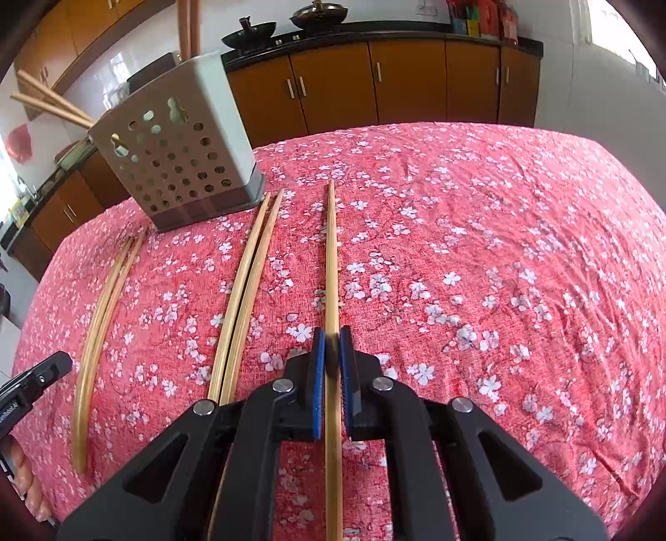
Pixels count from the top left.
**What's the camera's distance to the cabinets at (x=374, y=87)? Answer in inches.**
Depth: 41.3 in.

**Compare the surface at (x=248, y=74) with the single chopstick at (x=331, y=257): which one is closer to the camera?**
The single chopstick at (x=331, y=257), by the look of it.

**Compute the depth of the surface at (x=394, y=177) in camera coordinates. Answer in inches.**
Maybe 8.5 in.

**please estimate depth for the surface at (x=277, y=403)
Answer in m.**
Somewhere near 0.066 m.

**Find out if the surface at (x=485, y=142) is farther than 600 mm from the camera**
No

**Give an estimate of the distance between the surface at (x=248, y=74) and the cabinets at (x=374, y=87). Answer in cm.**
Straight line: 63.1 cm.

